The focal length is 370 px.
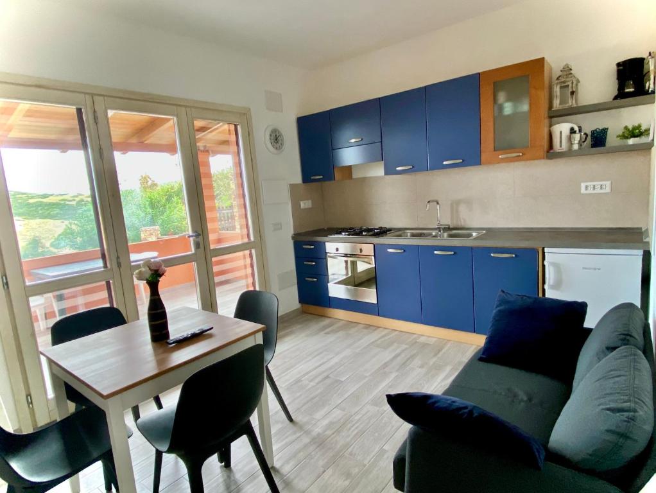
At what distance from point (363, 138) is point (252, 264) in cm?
171

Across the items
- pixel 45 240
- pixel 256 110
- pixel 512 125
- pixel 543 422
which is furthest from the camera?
pixel 256 110

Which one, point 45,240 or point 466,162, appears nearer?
point 45,240

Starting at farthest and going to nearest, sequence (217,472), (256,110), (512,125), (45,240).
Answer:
(256,110) → (512,125) → (45,240) → (217,472)

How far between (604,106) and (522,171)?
2.30ft

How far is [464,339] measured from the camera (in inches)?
125

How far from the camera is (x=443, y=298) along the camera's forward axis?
319 centimetres

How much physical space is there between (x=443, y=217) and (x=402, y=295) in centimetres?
90

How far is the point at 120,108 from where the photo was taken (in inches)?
108

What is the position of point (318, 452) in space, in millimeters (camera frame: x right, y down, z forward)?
(-53, 1107, 1990)

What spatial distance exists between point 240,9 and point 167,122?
105 centimetres

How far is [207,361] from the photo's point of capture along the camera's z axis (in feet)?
5.30

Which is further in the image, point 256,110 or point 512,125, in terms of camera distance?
point 256,110

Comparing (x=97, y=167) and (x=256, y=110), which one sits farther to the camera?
(x=256, y=110)

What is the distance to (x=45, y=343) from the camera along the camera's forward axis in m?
2.45

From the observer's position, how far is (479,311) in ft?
9.89

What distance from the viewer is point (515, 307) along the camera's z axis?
1933 millimetres

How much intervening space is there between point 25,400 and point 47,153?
1.60 m

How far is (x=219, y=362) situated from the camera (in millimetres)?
1304

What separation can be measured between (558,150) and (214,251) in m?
2.95

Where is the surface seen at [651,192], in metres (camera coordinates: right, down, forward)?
(2.11, -0.35, 2.42)

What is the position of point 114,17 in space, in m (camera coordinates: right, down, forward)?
(-1.55, -1.66, 2.69)

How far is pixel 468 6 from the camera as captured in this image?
2986 mm
